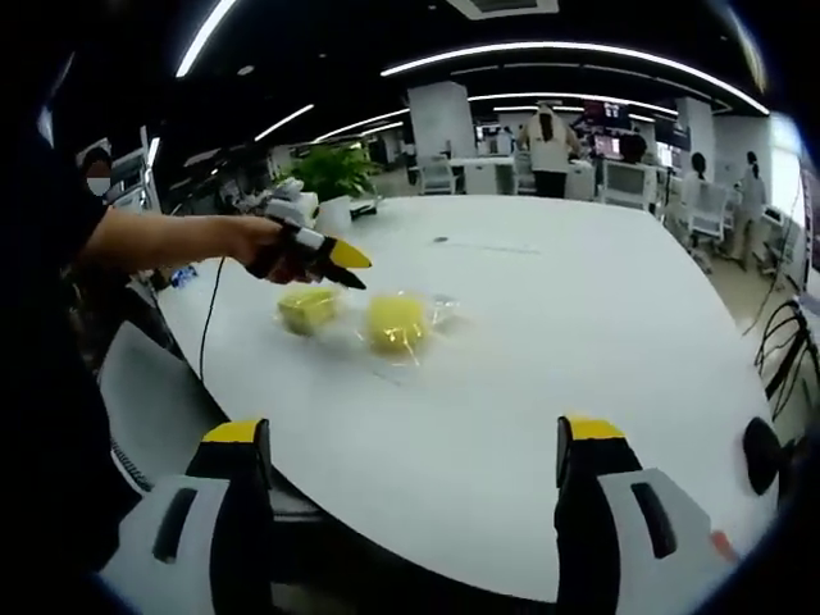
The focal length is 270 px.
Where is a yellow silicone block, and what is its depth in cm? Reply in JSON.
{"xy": [397, 323], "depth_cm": 33.8}
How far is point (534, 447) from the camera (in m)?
0.200
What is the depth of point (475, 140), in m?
4.818
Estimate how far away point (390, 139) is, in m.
4.793
